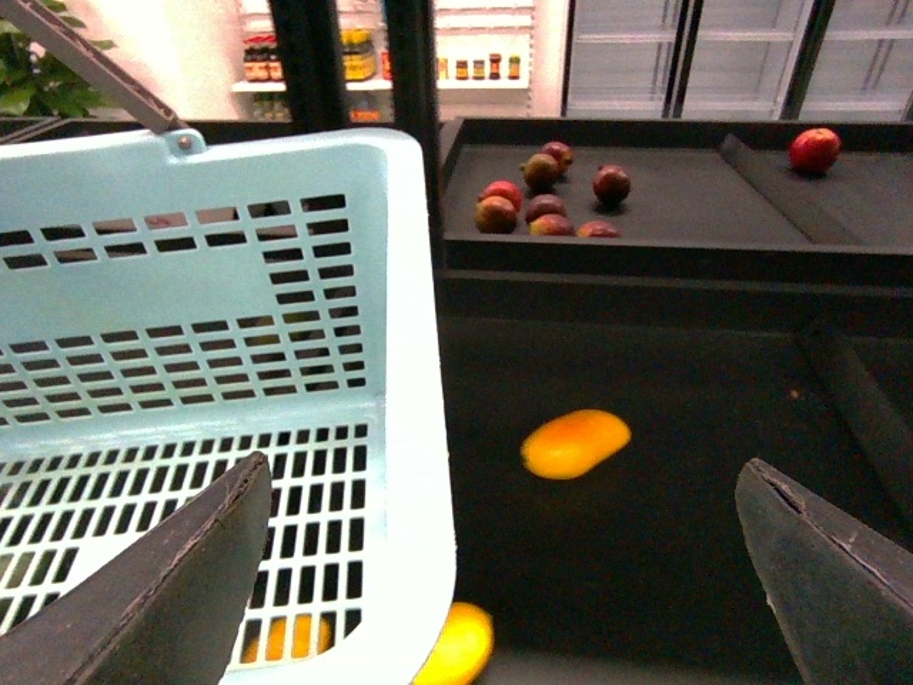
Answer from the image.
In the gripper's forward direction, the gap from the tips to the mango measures 34.2 cm.
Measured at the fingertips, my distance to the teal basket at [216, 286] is 29.2 cm.
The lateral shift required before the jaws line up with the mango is 10.3 cm right.
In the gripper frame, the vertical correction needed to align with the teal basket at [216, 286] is 6.8 cm down.
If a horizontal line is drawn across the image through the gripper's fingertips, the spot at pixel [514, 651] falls below it.
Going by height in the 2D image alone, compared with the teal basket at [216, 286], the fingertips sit lower.
